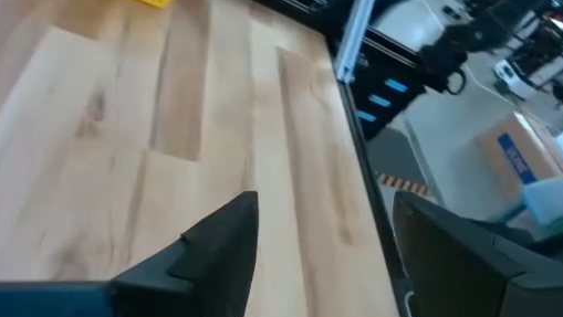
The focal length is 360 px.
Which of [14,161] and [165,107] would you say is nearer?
[14,161]

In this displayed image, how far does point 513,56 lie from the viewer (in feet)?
14.864

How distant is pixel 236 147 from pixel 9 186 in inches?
6.34

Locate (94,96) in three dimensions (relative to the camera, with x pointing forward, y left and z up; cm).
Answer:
(27.8, 14.2, 4.8)

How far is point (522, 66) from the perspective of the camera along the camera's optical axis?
4426mm

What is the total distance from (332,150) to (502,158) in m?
3.084

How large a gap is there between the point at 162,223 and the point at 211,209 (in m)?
0.039

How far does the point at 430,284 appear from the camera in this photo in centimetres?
8.3

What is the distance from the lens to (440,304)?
7.9 cm

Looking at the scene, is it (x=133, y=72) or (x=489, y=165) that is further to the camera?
(x=489, y=165)

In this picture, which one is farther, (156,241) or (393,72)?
(393,72)

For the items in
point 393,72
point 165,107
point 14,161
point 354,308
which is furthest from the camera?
point 393,72

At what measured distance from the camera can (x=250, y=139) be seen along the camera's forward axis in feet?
1.105

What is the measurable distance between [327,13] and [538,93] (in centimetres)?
496.7

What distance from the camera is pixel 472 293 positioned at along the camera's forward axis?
6.7cm

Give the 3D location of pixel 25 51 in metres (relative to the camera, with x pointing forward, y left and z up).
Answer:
(0.271, 0.189, 0.080)

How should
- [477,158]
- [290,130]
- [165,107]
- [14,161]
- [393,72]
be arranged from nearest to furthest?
1. [14,161]
2. [165,107]
3. [290,130]
4. [393,72]
5. [477,158]

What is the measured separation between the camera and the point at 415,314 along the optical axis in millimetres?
296

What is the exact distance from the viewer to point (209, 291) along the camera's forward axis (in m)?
0.063

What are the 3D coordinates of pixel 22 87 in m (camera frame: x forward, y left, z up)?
(0.253, 0.179, 0.049)

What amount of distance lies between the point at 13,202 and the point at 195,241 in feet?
0.632

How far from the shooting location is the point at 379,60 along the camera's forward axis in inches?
23.93
